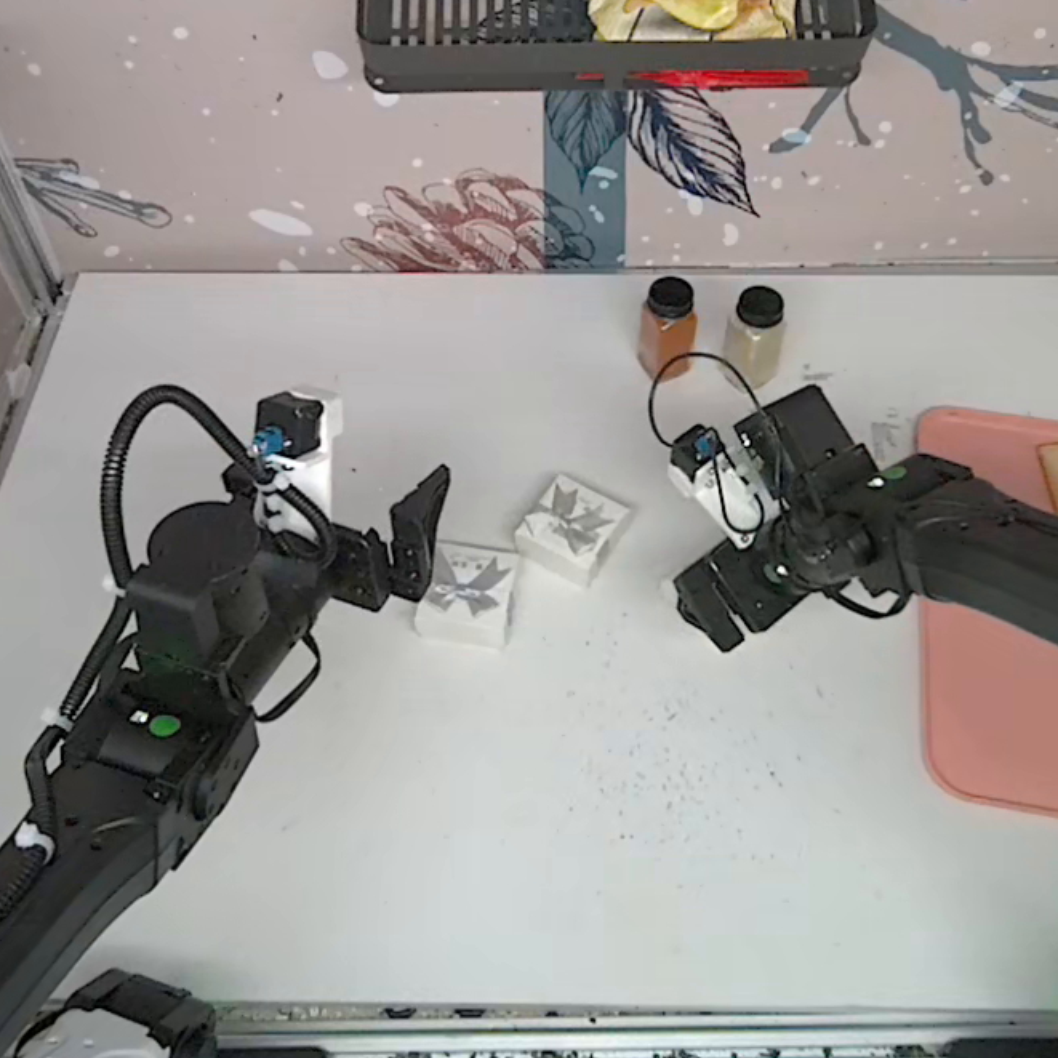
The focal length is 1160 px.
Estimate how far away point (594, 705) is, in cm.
93.1
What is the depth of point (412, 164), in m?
1.175
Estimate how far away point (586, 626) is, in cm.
97.0
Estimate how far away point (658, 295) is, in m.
1.084
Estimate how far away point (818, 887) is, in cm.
84.1
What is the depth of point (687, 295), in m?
1.077
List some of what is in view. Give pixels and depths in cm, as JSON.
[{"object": "orange spice jar", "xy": [668, 317], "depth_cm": 108.1}]
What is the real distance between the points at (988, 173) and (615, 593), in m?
0.589
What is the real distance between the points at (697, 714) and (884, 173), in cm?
59.4
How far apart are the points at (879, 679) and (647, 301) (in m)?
0.387
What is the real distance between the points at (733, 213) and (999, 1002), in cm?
74.6
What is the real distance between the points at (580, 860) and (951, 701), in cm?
31.5
